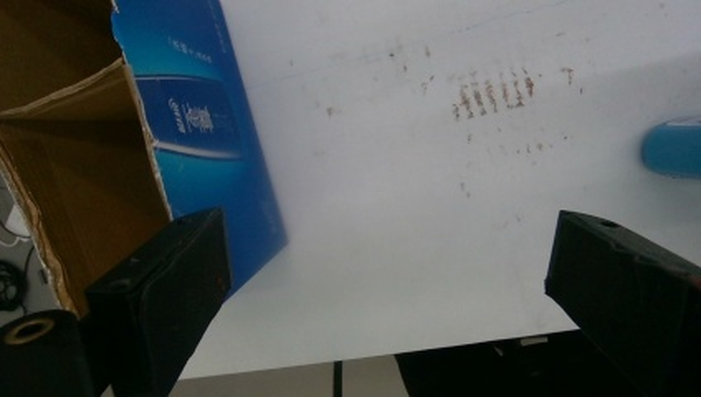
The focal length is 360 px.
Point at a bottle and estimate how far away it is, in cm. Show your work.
Pixel: (673, 149)
Opposite edges: (670, 121), (670, 174)
Apparent size = 174 - 121 = 53 px
Real size: about 4.3 cm
Depth = focal length * real size / apparent size = 360 * 4.3 / 53 = 29.2 cm
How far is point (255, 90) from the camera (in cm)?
34.8
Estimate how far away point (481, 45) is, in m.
0.317
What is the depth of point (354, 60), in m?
0.332
